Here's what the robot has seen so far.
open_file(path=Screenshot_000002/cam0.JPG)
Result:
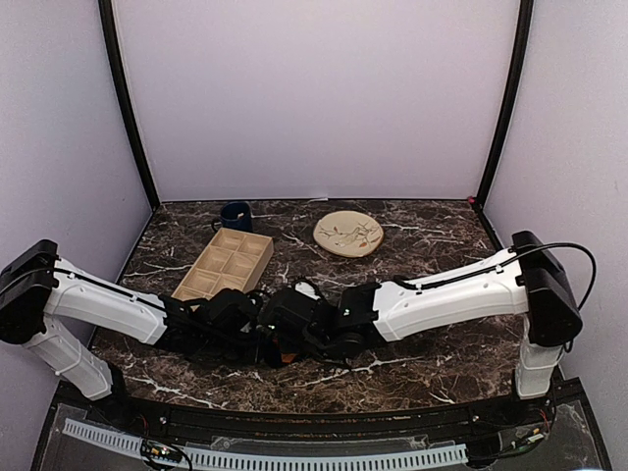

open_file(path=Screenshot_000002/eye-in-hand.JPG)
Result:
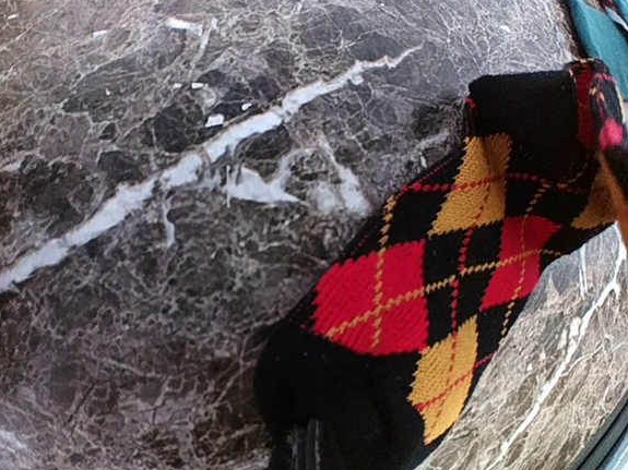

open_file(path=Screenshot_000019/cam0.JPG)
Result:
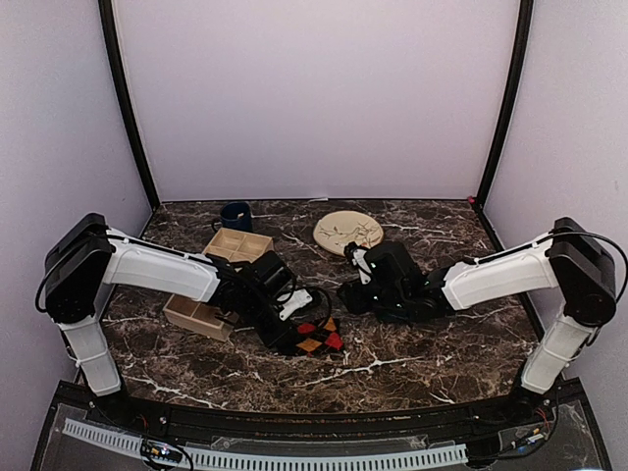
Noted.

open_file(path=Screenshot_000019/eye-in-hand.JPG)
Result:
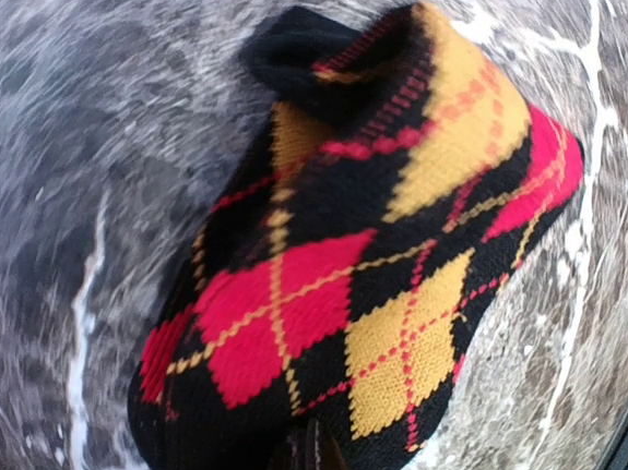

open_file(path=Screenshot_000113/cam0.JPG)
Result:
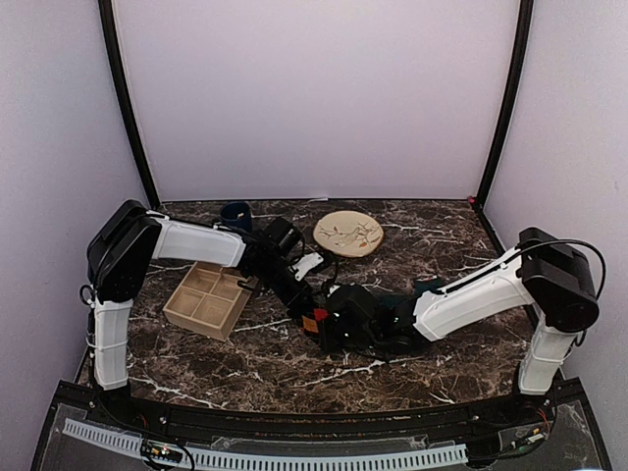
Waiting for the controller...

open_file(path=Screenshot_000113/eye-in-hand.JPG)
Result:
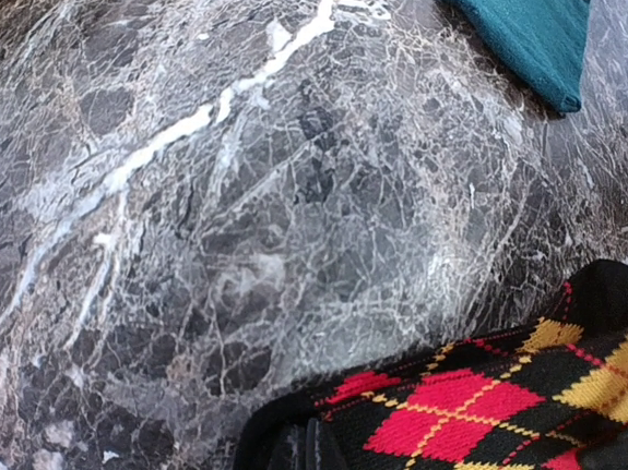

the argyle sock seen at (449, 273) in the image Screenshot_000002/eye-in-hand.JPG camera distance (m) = 0.117
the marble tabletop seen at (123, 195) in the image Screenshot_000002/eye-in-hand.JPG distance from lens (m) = 0.087
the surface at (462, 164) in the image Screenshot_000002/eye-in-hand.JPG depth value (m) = 0.121
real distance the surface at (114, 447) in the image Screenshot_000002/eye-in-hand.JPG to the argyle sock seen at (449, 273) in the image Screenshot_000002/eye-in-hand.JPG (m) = 0.114
